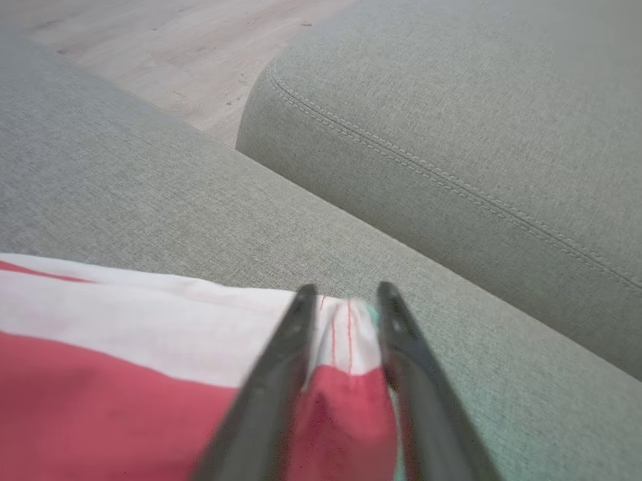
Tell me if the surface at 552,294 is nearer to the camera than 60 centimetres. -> yep
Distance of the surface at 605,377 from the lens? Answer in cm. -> 14.5 centimetres
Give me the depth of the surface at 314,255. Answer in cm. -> 16.4 centimetres
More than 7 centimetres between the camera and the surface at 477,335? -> yep
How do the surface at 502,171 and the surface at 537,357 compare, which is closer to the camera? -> the surface at 537,357
